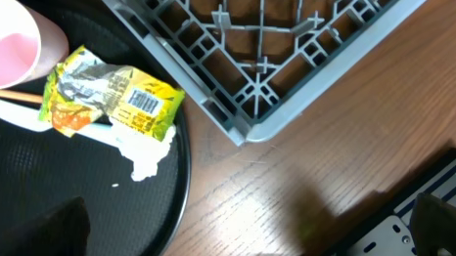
Must the jaws be moved left so they line up with the round black tray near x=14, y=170? (yes/no) yes
How far left or right should I steer the arm to line up with the thin wooden stick? Round it. 0.22 metres to the left
what's the forward distance to the round black tray from the fingertips along the approach axis
Round it. around 0.21 metres
